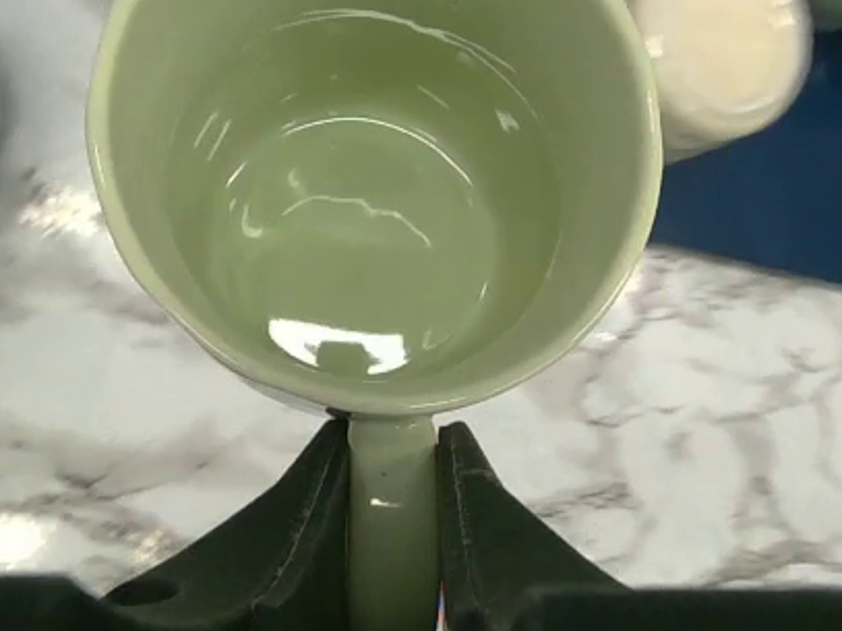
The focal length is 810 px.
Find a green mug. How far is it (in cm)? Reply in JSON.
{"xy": [375, 149], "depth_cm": 18.7}
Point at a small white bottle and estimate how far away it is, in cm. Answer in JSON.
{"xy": [720, 11], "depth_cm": 31.8}
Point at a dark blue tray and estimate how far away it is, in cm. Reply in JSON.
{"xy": [838, 195], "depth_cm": 44.8}
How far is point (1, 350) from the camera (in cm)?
31.5
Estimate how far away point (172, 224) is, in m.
0.15
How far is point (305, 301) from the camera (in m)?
0.18
